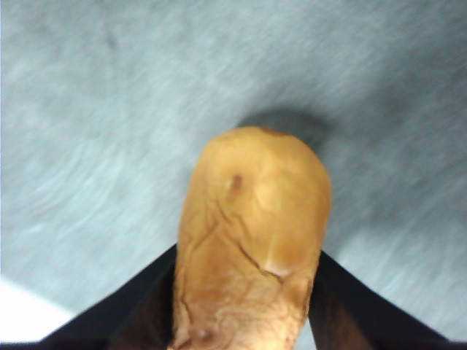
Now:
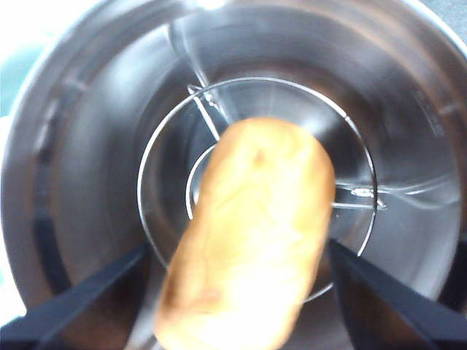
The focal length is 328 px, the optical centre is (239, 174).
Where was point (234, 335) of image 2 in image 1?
out of view
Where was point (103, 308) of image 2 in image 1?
on the gripper
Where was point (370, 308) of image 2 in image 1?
on the gripper
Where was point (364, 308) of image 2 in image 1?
on the gripper
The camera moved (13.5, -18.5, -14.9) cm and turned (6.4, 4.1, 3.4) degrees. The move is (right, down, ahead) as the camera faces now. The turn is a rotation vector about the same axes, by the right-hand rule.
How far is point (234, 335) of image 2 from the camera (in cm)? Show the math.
Same point in image 1: out of view, so can't triangulate
Depth: about 10.7 cm
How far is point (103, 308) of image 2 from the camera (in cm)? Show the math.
Same point in image 1: it moves with the camera, so can't triangulate
Depth: about 8.8 cm
